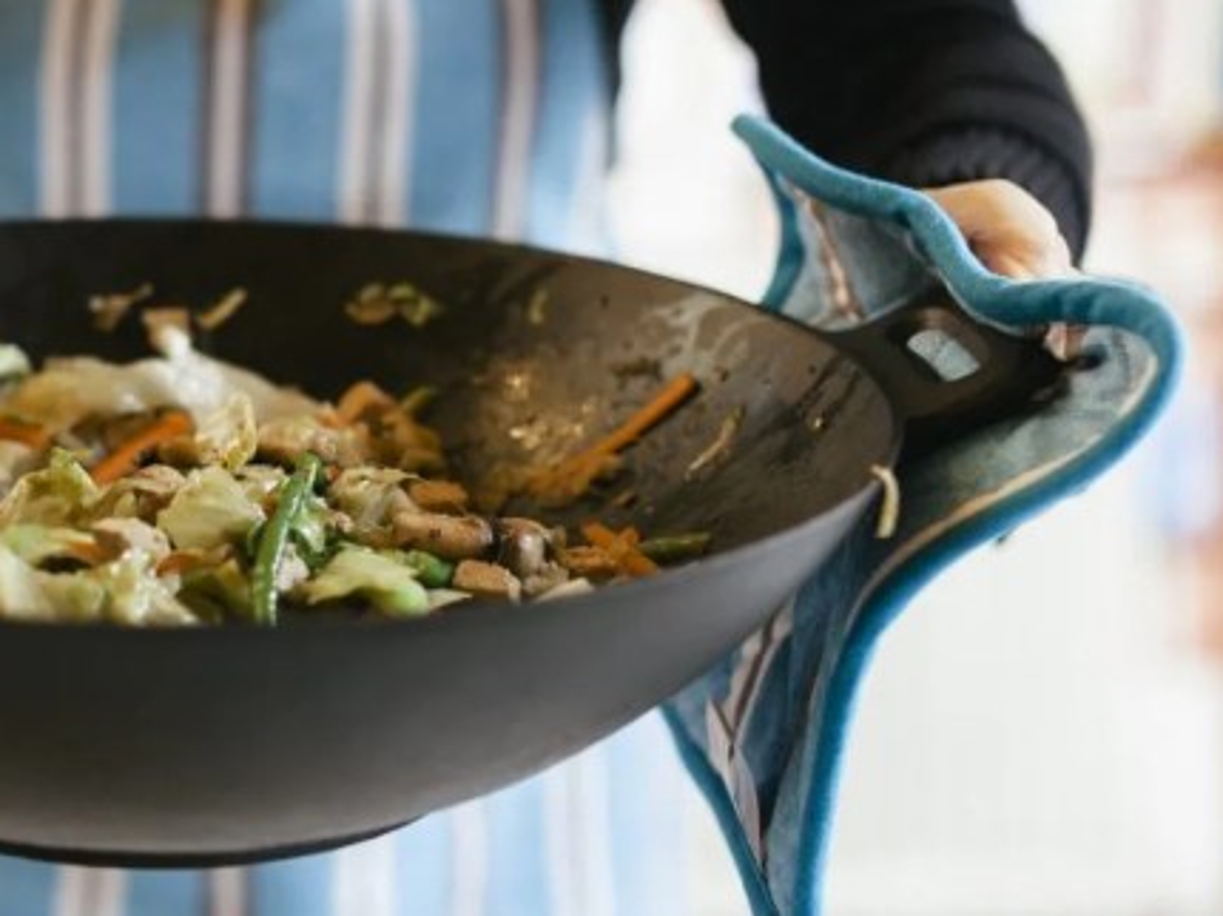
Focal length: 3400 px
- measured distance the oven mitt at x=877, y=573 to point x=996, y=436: 1.7 in.
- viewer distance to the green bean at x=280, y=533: 32.1 in.
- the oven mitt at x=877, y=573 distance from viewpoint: 32.3 in.
